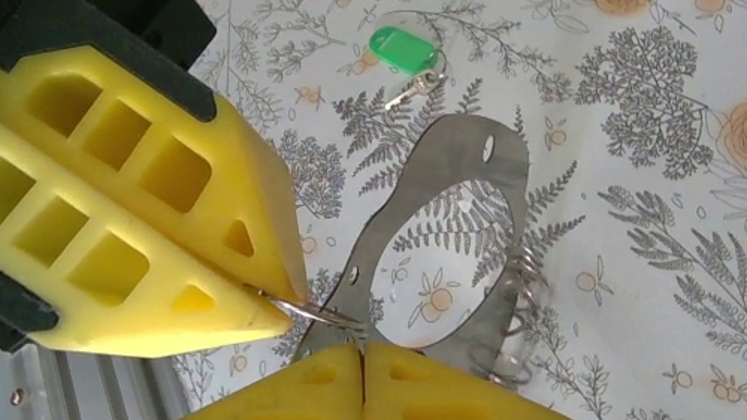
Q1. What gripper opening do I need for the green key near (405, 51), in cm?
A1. 2.4 cm

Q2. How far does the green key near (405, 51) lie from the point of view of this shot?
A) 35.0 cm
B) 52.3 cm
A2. A

